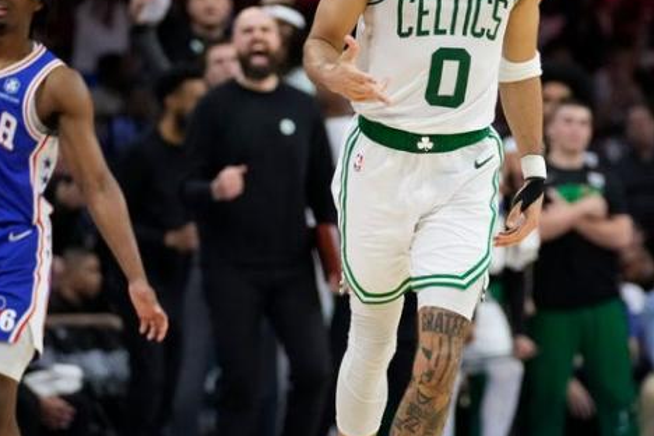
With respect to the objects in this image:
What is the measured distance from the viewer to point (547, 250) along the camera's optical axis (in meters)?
19.5

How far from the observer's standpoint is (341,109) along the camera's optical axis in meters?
18.7

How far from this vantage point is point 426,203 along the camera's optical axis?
37.1 ft

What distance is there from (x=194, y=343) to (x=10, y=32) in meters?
6.33

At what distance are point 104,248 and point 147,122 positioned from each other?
1.77m

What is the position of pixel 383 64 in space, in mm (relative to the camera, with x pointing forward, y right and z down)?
(11349, 162, -439)

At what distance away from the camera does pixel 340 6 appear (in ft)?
36.6

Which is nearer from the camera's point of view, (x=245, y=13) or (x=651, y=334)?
(x=245, y=13)

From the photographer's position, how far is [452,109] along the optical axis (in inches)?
445

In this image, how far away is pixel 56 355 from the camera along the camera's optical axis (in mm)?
17803

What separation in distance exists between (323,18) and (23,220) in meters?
1.49

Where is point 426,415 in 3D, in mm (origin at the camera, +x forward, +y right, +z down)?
(11027, 278, 551)

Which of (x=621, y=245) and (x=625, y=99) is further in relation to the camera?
(x=625, y=99)

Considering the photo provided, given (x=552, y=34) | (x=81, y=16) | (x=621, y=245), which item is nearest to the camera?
(x=621, y=245)

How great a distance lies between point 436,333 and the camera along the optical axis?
10962 mm

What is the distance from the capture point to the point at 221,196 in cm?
1583

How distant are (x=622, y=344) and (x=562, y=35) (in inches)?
363

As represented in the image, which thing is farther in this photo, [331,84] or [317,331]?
[317,331]

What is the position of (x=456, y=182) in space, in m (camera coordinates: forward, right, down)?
(11.31, 0.37, -0.10)

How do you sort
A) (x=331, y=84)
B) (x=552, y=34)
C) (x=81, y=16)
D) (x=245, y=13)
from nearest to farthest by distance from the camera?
(x=331, y=84) → (x=245, y=13) → (x=81, y=16) → (x=552, y=34)

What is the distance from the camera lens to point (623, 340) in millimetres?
19616

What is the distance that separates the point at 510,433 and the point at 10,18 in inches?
344

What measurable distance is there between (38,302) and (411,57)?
160 centimetres
